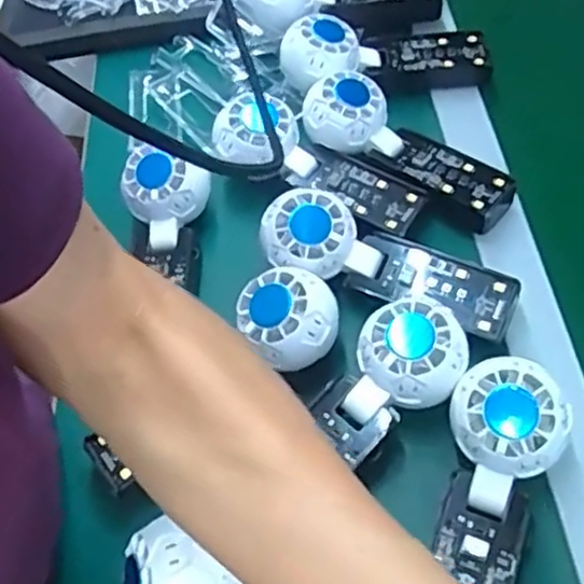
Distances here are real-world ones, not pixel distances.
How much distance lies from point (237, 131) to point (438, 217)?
15.8 centimetres

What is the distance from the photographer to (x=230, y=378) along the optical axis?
279mm

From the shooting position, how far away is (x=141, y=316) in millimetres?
284

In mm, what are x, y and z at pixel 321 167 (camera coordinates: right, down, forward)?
(23, -95, 541)

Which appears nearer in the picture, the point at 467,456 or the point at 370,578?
the point at 370,578

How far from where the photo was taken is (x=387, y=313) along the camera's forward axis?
42.2cm

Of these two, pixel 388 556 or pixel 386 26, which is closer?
pixel 388 556

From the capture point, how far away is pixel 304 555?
25.4 cm

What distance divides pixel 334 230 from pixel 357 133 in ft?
0.32

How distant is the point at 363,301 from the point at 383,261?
31 mm

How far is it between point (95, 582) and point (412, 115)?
1.365ft

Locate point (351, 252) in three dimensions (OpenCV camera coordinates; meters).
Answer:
(0.041, -0.027, 0.487)

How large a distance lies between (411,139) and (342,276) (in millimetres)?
133

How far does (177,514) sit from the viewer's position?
285 millimetres

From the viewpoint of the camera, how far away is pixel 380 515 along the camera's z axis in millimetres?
265

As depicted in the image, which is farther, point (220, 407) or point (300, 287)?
point (300, 287)

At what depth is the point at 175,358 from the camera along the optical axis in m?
0.28

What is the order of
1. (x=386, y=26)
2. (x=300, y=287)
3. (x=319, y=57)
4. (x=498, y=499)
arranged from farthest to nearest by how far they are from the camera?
(x=386, y=26) → (x=319, y=57) → (x=300, y=287) → (x=498, y=499)

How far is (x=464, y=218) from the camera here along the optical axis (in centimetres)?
50.2

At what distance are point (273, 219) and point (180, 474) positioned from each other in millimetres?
231

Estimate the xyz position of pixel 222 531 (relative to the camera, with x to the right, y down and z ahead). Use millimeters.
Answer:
(-25, 86, 268)

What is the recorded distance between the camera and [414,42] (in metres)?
0.59

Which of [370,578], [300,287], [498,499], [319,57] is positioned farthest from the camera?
[319,57]
